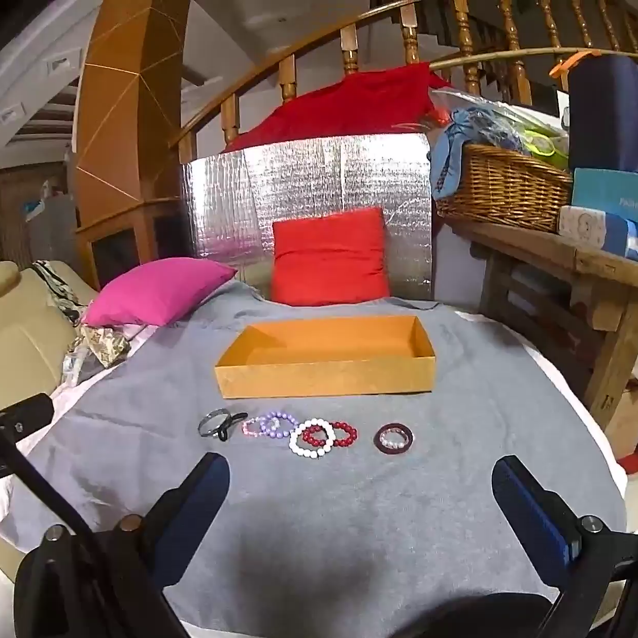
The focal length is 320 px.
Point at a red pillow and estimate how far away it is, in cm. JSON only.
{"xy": [328, 259], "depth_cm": 104.6}
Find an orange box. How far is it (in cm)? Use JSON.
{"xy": [285, 366], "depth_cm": 48.4}
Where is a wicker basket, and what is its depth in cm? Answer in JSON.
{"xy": [503, 187], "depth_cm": 65.8}
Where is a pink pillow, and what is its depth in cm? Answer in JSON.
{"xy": [160, 291], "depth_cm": 68.3}
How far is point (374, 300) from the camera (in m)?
1.02
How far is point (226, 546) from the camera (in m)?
0.28
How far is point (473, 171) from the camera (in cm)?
67.3
